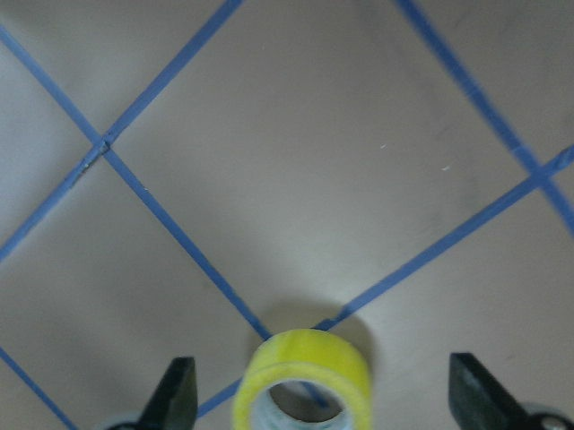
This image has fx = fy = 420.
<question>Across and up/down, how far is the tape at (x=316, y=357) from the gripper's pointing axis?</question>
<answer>0.009 meters to the right, 0.069 meters down.</answer>
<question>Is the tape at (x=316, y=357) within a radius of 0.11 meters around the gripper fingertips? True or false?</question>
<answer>False.</answer>
